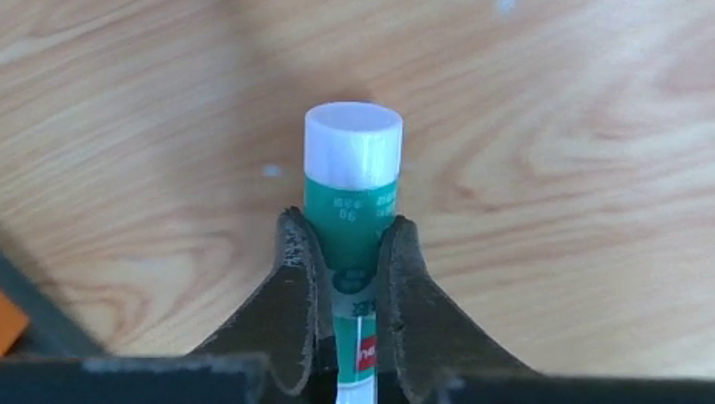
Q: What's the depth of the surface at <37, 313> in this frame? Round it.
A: The distance between the lens and the surface at <37, 313> is 6 inches.
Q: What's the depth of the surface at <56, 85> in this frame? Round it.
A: The distance between the lens and the surface at <56, 85> is 6 inches.
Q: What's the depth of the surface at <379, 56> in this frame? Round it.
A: The distance between the lens and the surface at <379, 56> is 6 inches.
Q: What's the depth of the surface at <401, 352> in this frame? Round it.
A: The distance between the lens and the surface at <401, 352> is 3 inches.
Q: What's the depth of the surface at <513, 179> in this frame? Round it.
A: The distance between the lens and the surface at <513, 179> is 6 inches.
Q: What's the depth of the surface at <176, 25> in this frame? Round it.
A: The distance between the lens and the surface at <176, 25> is 5 inches.
